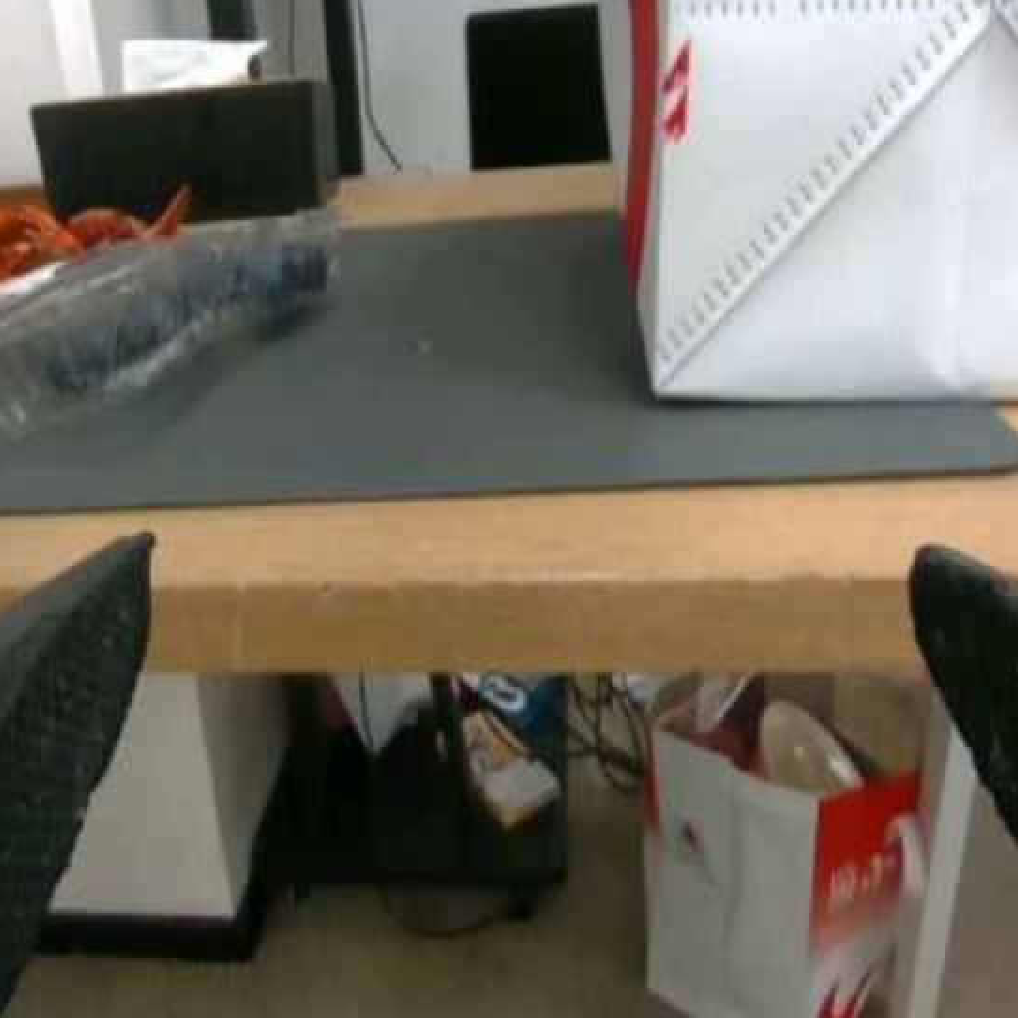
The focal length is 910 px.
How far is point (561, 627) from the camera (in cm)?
24.2
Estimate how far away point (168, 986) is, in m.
1.196
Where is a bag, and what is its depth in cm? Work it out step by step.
Position in the image: (770, 881)
Endpoints: (646, 884), (921, 884)
Size in pixels = 921 − 646 = 275 px
Physical size ≈ 29.8 cm
Distance from the camera = focal length × physical size / size in pixels = 910 × 29.8 / 275 = 98.6 cm
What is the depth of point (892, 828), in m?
0.952
